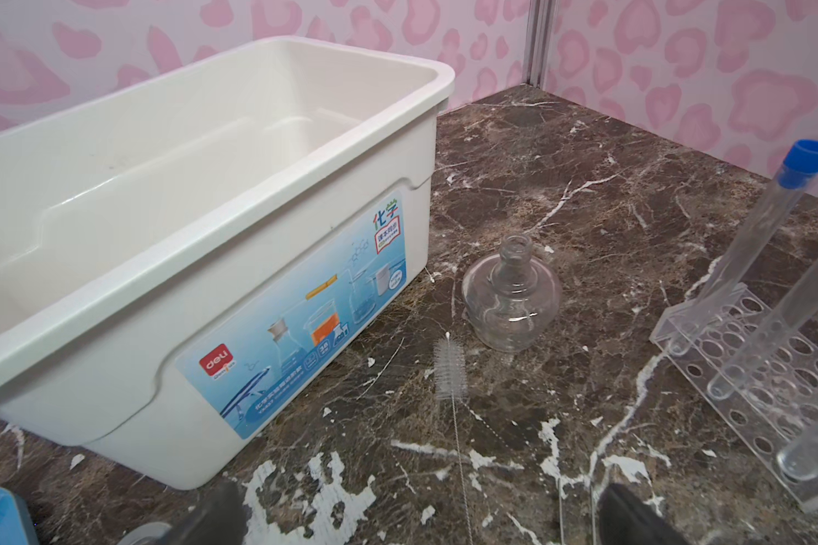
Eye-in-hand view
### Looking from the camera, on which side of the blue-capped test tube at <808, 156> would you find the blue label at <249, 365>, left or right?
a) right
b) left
b) left

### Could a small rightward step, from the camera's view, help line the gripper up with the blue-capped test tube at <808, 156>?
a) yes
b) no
a) yes

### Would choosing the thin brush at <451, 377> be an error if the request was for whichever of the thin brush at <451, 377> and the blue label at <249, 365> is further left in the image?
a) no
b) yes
b) yes

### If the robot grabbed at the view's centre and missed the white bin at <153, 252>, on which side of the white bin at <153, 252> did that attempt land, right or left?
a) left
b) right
b) right

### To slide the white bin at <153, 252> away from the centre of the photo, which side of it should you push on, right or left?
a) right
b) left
a) right

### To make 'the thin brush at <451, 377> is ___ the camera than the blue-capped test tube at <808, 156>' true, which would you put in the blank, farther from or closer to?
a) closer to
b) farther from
b) farther from

